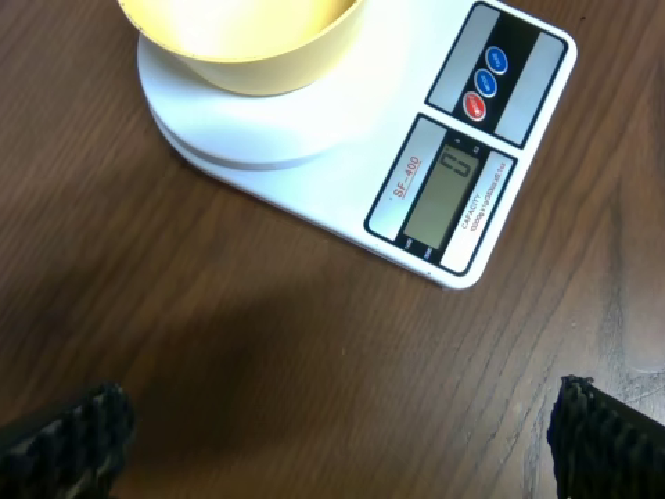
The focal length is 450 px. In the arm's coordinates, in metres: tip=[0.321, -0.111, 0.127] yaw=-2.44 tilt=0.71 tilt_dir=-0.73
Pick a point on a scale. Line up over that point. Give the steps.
Scale: pixel (387, 151)
Going straight down, the gripper lands at: (374, 382)
Offset right in the image ≈ 0.008 m
Offset up in the image ≈ 0.112 m
Image right, in the arm's axes = (cos(yaw), sin(yaw)) = (cos(-2.44), sin(-2.44)) = (-0.764, -0.645)
Image up, in the arm's axes = (-sin(yaw), cos(yaw)) = (0.645, -0.764)
Move = offset right · image right + offset up · image up = 0.008 · (-0.764, -0.645) + 0.112 · (0.645, -0.764) = (0.066, -0.091) m
Target = tip + move = (0.321, -0.111) + (0.066, -0.091) = (0.387, -0.202) m
Length of the move = √(0.066² + (-0.091)²) = 0.112 m
Lined up to begin with (within 0.02 m)? 0.112 ≥ 0.02, so no
